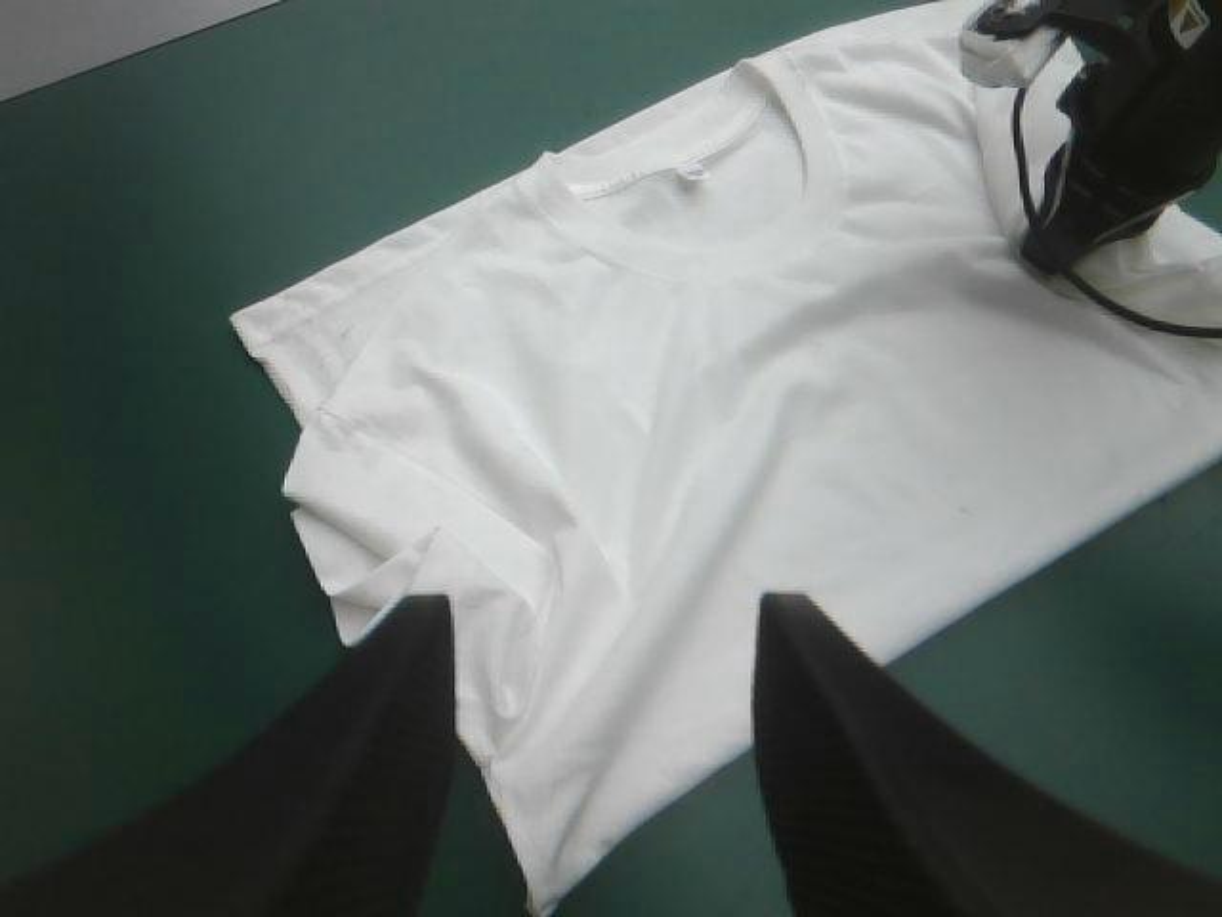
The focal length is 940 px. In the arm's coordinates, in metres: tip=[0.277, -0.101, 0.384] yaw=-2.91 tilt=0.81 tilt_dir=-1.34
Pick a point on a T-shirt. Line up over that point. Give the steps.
T-shirt: at (739, 352)
Going straight down, the gripper lands at: (611, 806)
Gap right in the picture ≈ 0.072 m
Gap up in the picture ≈ 0.214 m
Picture right, in the arm's axes = (cos(yaw), sin(yaw)) = (cos(-2.91), sin(-2.91)) = (-0.973, -0.230)
Picture up, in the arm's axes = (-sin(yaw), cos(yaw)) = (0.230, -0.973)
Move = gap right × picture right + gap up × picture up = 0.072 × (-0.973, -0.230) + 0.214 × (0.230, -0.973) = (-0.021, -0.225) m
Target = tip + move = (0.277, -0.101) + (-0.021, -0.225) = (0.256, -0.326) m
Distance to move = √((-0.021)² + (-0.225)²) = 0.226 m
Already lined up (within 0.02 m)? 0.226 ≥ 0.02, so no
